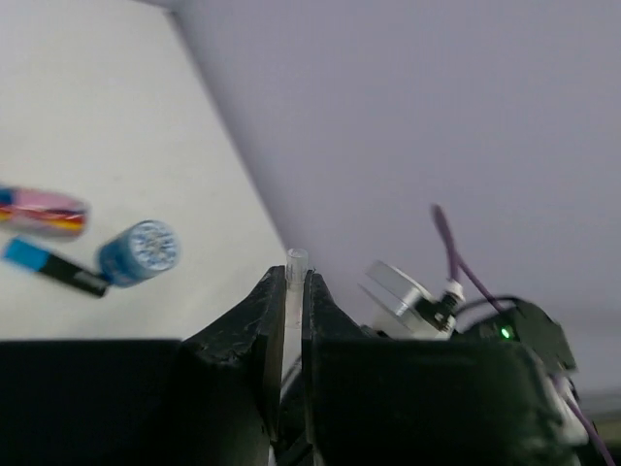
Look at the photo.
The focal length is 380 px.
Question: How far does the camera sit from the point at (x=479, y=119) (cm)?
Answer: 62.6

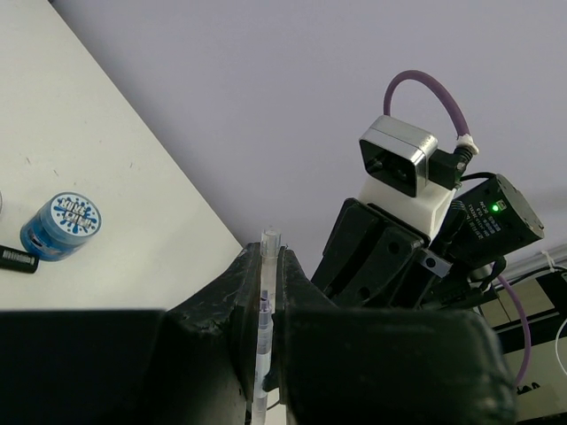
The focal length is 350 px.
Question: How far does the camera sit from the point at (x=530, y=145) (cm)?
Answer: 63.2

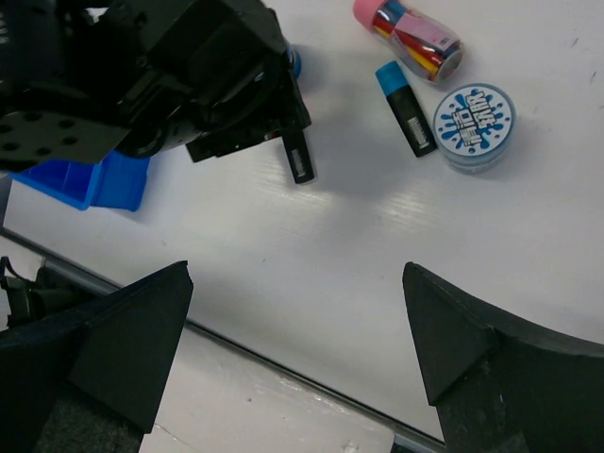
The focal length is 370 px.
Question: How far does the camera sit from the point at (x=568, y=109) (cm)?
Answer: 33.4

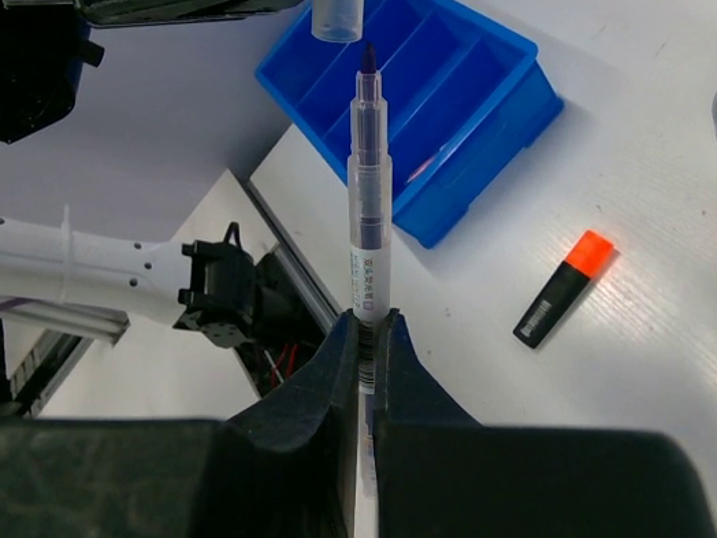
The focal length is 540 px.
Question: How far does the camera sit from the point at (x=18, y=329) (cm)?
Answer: 109.9

